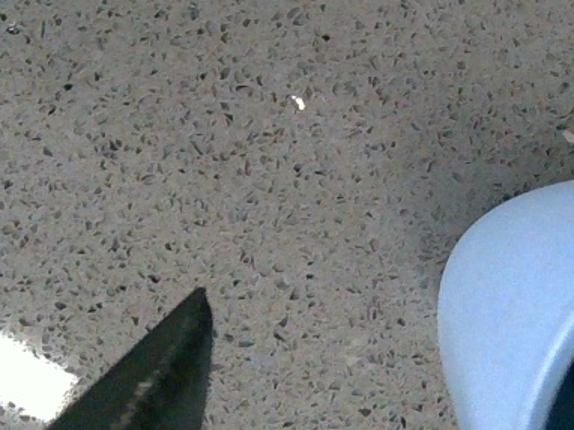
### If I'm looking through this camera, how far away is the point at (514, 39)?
Approx. 0.159 m

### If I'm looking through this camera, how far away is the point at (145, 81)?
Approx. 0.163 m

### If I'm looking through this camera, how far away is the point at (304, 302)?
Approx. 0.163 m

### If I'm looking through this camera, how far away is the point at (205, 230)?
Approx. 0.164 m

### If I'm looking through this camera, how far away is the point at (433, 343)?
Approx. 0.163 m

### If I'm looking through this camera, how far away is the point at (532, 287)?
Approx. 0.084 m

